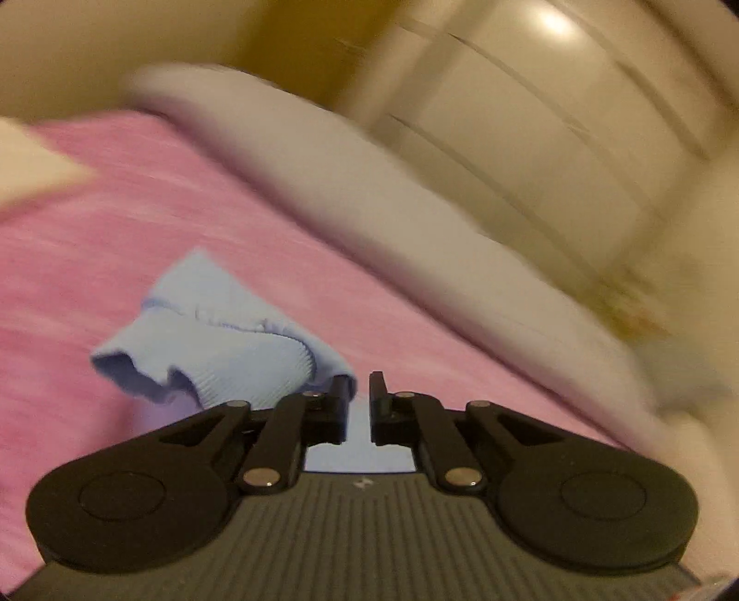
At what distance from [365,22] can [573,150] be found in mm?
1410

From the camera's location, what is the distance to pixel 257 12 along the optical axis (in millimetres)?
1560

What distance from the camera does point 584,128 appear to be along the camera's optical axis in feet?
4.994

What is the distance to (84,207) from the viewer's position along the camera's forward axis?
392mm

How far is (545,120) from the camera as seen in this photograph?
5.168 ft

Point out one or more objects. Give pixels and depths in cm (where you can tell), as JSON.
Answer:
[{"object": "folded cream cloth", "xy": [33, 167]}, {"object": "blanket", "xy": [116, 241], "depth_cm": 40.2}, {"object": "ribbed cuff", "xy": [222, 342]}]

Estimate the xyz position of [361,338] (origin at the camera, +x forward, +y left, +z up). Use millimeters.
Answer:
(576, 2, -71)

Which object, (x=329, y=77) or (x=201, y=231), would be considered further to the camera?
(x=329, y=77)

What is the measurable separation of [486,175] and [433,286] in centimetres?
139.2

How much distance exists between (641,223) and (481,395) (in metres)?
1.956

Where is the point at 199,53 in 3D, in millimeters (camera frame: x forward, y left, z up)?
(1491, 970, 1433)

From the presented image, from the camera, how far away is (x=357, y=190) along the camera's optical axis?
75.8 centimetres

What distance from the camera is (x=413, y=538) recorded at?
0.045 m

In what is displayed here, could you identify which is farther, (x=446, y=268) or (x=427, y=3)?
(x=427, y=3)

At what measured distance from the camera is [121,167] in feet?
1.654

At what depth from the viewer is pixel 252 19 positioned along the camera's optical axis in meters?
1.593

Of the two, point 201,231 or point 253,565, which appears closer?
point 253,565

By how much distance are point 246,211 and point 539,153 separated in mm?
1734
